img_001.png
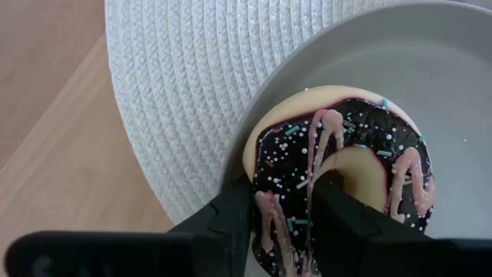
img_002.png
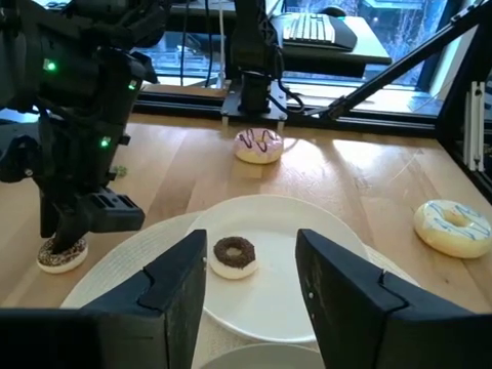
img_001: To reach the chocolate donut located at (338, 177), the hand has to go right.
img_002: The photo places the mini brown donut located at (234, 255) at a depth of 341 mm.
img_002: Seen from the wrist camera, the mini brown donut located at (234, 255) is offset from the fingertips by 1 mm left.
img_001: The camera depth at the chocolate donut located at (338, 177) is 103 mm.
